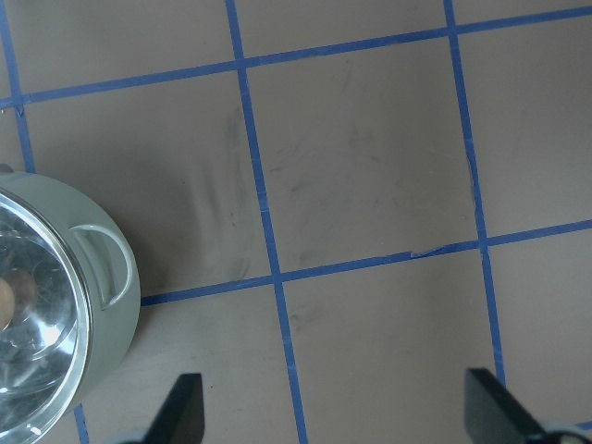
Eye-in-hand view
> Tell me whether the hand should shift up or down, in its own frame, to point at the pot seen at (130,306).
down
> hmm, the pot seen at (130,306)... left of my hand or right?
left
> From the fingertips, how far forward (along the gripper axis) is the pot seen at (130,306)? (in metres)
0.256 m
